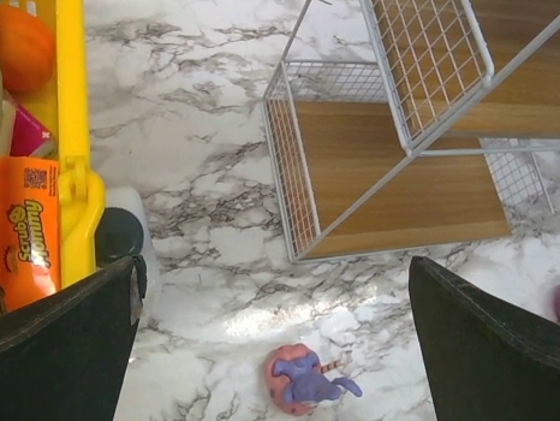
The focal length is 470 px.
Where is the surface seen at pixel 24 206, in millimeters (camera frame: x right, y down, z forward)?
(-163, -3, 305)

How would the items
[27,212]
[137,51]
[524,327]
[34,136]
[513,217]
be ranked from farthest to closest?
[513,217]
[137,51]
[34,136]
[27,212]
[524,327]

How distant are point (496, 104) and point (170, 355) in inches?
13.45

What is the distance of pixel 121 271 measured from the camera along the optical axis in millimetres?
134

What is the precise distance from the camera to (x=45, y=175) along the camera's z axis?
0.314 m

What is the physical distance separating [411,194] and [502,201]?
152mm

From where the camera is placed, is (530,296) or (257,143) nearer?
(257,143)

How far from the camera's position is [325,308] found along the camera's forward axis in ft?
1.612

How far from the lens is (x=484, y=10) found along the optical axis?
13.12 inches

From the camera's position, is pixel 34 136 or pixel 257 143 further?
pixel 257 143

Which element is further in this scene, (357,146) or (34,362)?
(357,146)

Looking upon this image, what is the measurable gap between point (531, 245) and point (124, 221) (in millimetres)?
532

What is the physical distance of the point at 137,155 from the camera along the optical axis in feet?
1.613

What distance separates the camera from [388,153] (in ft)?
1.874

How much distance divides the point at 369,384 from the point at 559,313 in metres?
0.274

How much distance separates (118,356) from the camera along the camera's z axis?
0.130 m

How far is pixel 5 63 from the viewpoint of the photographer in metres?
0.418

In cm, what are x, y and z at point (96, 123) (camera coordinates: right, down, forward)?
(-18.9, -9.0, 49.1)

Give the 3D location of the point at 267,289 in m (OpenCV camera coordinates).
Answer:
(-0.012, 0.080, 0.481)

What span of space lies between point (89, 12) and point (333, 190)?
1.121 ft

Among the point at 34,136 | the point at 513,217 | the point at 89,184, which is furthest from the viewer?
the point at 513,217

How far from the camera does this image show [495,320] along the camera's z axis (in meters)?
0.090

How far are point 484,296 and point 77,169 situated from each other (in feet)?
0.605
